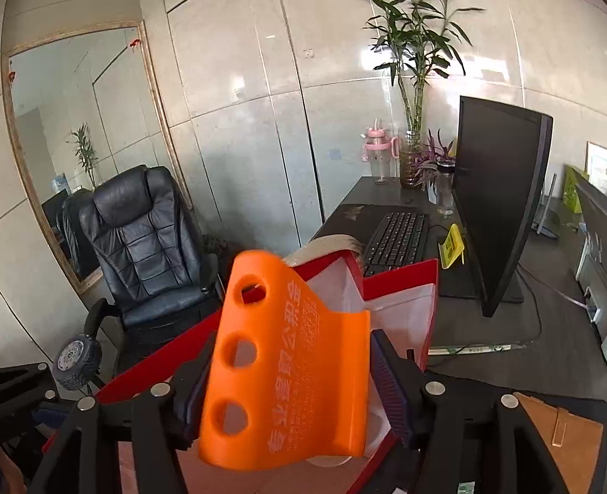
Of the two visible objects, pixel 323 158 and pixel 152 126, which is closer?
pixel 323 158

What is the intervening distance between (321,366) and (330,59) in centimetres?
125.3

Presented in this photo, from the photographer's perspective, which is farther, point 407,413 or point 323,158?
point 323,158

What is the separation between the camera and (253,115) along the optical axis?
4.256 ft

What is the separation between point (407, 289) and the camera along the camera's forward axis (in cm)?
15.5

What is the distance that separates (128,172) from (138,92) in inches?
42.01

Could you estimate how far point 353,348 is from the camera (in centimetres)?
10.6

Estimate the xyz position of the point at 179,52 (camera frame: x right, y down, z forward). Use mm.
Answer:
(-731, -1204, 1200)

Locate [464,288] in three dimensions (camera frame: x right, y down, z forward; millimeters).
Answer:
(341, 83, 495)

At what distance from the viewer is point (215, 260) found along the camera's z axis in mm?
1032

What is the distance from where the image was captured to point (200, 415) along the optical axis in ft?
0.203

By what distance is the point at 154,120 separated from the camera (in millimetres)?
1563

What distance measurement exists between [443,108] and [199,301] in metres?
1.338

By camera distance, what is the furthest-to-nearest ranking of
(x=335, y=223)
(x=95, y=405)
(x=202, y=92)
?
(x=202, y=92) → (x=335, y=223) → (x=95, y=405)

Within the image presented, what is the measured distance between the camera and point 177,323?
1.046 m

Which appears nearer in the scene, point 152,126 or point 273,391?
point 273,391

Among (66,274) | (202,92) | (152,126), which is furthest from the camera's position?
(152,126)

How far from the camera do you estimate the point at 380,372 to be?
0.296 feet

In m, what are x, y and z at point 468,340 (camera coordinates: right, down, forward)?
(0.295, 0.159, 0.393)

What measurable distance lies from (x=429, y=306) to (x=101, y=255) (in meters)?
1.293

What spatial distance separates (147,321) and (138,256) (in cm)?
31.0

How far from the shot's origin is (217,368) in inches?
2.58

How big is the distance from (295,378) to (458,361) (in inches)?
16.21
